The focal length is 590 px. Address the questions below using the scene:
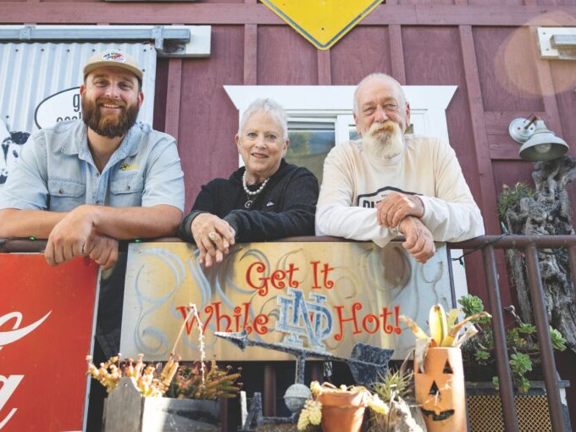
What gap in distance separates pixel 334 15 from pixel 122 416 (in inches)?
169

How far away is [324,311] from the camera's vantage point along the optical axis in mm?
2388

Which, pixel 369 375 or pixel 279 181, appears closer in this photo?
pixel 369 375

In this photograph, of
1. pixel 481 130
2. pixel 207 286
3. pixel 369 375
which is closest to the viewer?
pixel 369 375

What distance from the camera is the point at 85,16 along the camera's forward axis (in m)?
5.08

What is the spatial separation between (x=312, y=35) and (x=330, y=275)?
3201mm

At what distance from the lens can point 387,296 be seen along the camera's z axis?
94.9 inches

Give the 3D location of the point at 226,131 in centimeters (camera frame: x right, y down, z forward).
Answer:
(-51, -69, 481)

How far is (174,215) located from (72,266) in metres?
0.47

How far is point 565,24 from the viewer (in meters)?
5.16

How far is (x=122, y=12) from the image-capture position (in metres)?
5.13

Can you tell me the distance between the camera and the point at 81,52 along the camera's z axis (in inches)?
194

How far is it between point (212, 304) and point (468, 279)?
2594 millimetres

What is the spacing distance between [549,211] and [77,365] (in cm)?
345

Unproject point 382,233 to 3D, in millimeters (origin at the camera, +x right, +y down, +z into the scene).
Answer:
(383, 70, 2394)

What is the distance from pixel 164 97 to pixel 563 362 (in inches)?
143

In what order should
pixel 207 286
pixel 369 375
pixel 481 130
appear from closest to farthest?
pixel 369 375 → pixel 207 286 → pixel 481 130

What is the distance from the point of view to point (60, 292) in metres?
2.32

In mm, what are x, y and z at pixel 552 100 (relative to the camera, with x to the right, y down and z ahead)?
(2211, -968, 4932)

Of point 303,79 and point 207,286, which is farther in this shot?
point 303,79

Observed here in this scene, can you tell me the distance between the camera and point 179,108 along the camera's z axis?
4.85m

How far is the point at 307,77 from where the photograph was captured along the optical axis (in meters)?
4.98

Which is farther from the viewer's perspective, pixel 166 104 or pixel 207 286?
pixel 166 104
